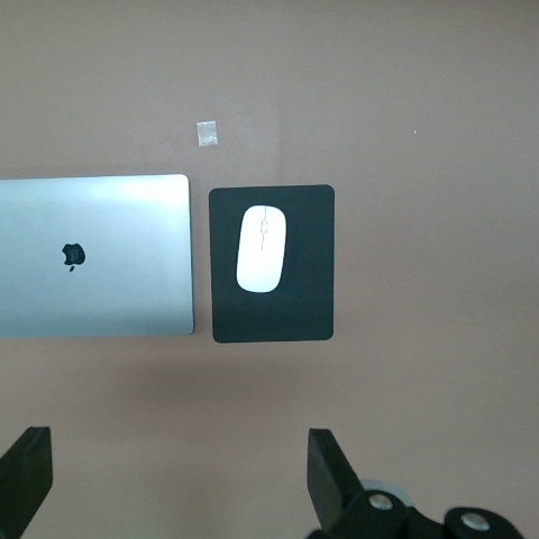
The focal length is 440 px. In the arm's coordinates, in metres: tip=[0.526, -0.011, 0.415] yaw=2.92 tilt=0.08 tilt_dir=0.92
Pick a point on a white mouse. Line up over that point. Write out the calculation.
White mouse: at (263, 236)
Going straight down, the gripper lands at: (210, 270)
Error right in the image ≈ 0.069 m
Error up in the image ≈ 0.044 m
Image right, in the arm's axes = (cos(yaw), sin(yaw)) = (cos(2.92), sin(2.92)) = (-0.976, 0.220)
Image up, in the arm's axes = (-sin(yaw), cos(yaw)) = (-0.220, -0.976)
Move = error right × image right + error up × image up = 0.069 × (-0.976, 0.220) + 0.044 × (-0.220, -0.976) = (-0.077, -0.028) m
Target = tip + move = (0.526, -0.011) + (-0.077, -0.028) = (0.449, -0.039) m
Distance to move = √((-0.077)² + (-0.028)²) = 0.082 m
Already lined up (within 0.02 m)? 0.082 ≥ 0.02, so no
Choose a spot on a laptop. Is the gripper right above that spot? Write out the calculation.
Laptop: at (71, 257)
Going straight down, the gripper lands at: (210, 270)
Error right in the image ≈ -0.181 m
Error up in the image ≈ 0.023 m
Image right, in the arm's axes = (cos(yaw), sin(yaw)) = (cos(2.92), sin(2.92)) = (-0.976, 0.220)
Image up, in the arm's axes = (-sin(yaw), cos(yaw)) = (-0.220, -0.976)
Move = error right × image right + error up × image up = -0.181 × (-0.976, 0.220) + 0.023 × (-0.220, -0.976) = (0.172, -0.062) m
Target = tip + move = (0.526, -0.011) + (0.172, -0.062) = (0.698, -0.073) m
Distance to move = √(0.172² + (-0.062)²) = 0.183 m
Lined up (within 0.02 m)? 0.183 ≥ 0.02, so no
